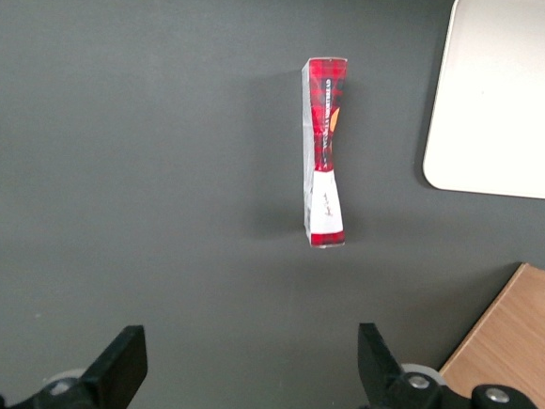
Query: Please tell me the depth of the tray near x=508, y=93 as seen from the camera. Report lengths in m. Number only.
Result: 0.505
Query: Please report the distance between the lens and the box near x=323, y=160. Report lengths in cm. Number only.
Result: 41.0
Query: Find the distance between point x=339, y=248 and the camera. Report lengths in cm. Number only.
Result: 54.5
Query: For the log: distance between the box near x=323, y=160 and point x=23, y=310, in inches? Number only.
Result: 19.6
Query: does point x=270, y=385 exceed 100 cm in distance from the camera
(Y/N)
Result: N.
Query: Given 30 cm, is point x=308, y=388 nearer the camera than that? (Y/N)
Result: N.
